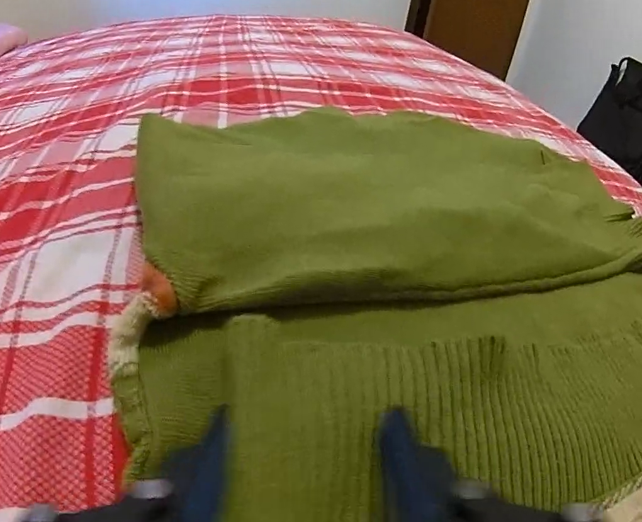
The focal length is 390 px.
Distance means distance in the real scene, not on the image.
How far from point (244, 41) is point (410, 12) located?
1.968 metres

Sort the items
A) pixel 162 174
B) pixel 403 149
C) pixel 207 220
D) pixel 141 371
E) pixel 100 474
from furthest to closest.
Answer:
pixel 403 149 → pixel 162 174 → pixel 207 220 → pixel 141 371 → pixel 100 474

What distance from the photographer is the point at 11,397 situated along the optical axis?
0.109 meters

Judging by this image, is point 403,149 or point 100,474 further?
point 403,149

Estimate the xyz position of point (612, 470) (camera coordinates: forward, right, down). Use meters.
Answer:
(0.118, 0.136, 0.089)

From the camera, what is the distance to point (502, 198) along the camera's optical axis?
23.4 centimetres

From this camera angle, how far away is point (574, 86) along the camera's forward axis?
6.309ft

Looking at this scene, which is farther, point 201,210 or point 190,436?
point 201,210

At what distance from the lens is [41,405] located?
0.109 m

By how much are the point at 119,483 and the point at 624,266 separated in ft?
1.122

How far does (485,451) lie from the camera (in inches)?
4.80

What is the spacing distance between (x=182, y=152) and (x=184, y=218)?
70mm

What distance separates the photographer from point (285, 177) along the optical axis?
208 mm

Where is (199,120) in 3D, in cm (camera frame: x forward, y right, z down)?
(31.3, -10.5, -12.6)

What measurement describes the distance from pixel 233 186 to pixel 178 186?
0.028 meters

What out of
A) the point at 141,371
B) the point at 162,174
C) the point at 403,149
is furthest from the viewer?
the point at 403,149

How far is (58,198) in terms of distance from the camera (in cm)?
21.8

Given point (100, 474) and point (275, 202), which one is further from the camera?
point (275, 202)

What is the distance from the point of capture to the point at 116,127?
0.302 meters

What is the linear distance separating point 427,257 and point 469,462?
0.094 meters

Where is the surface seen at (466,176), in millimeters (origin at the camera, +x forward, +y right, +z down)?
(271, 108, -66)

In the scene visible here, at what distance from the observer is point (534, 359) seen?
0.524 ft

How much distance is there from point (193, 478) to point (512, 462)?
0.116 metres
